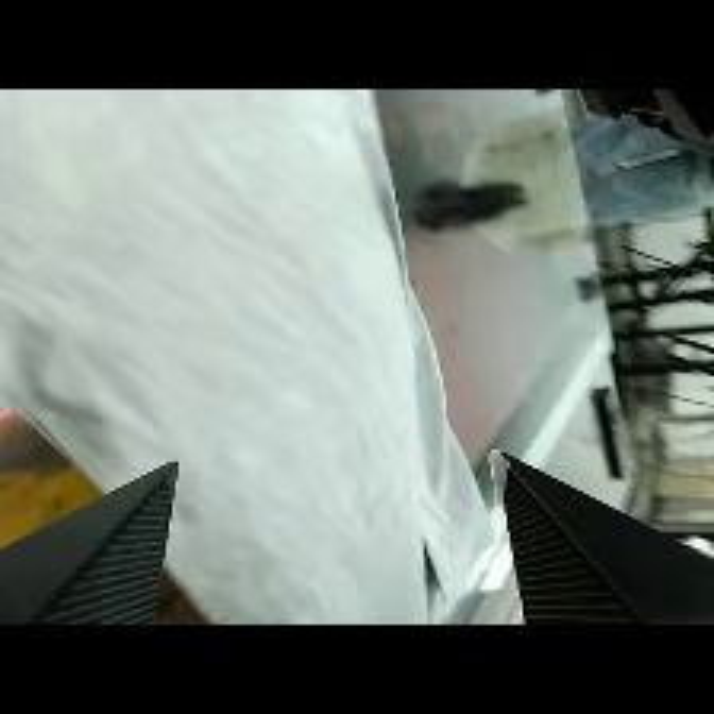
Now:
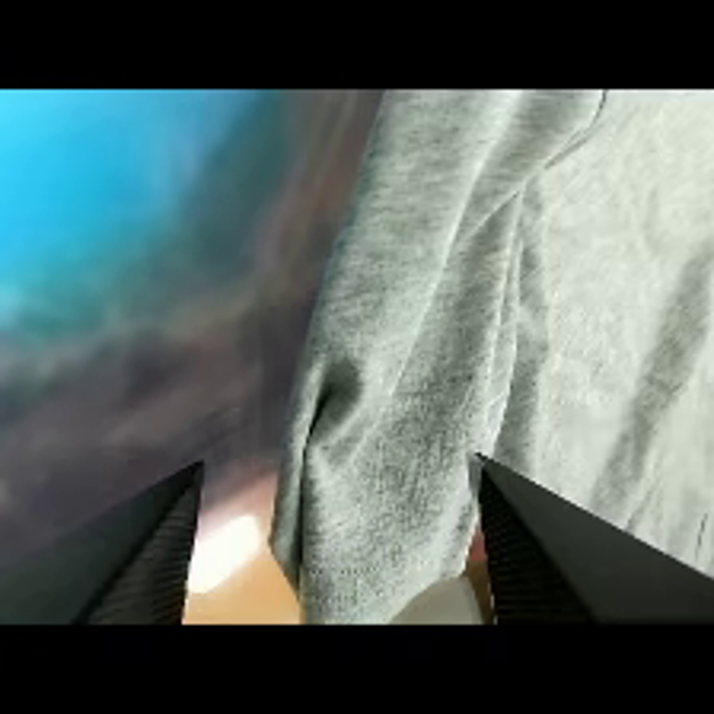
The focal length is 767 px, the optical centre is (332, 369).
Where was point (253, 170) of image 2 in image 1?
out of view
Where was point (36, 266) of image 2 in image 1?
out of view
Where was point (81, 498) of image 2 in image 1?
out of view
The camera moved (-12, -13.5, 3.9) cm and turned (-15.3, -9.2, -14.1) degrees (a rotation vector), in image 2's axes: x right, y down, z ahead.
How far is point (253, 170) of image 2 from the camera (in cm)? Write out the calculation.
Match in image 1: out of view, so can't triangulate
Depth by eye ~ 17.0 cm
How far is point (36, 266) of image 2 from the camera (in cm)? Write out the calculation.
Match in image 1: out of view, so can't triangulate
Depth by eye ~ 14.2 cm
